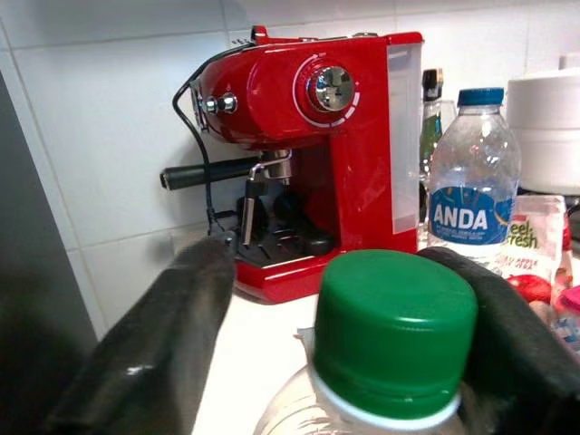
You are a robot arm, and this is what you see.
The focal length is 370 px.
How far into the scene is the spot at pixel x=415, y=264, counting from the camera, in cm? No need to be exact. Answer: Around 8 centimeters.
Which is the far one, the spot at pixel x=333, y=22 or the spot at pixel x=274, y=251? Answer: The spot at pixel x=333, y=22.
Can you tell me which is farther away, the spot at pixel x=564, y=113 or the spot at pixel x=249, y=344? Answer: The spot at pixel x=564, y=113.
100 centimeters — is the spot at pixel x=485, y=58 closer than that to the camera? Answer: Yes.
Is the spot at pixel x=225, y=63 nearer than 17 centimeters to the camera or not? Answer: No.
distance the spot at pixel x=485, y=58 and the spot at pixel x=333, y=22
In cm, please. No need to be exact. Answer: Around 32 centimeters.
